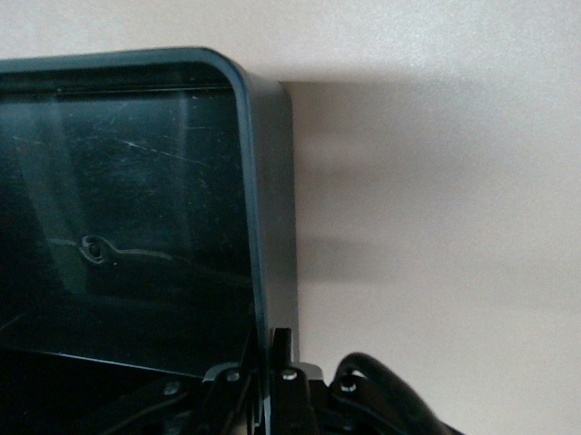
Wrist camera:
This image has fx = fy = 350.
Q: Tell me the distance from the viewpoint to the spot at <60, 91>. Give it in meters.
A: approx. 0.214 meters
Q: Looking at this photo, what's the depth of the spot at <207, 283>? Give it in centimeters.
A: approx. 25.6 centimeters
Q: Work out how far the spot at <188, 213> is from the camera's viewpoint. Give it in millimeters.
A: approx. 239 millimeters
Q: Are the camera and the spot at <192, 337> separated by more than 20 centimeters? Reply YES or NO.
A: YES
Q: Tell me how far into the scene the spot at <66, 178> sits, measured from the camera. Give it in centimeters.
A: approx. 24.5 centimeters
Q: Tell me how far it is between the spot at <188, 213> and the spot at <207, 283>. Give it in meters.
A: approx. 0.054 meters
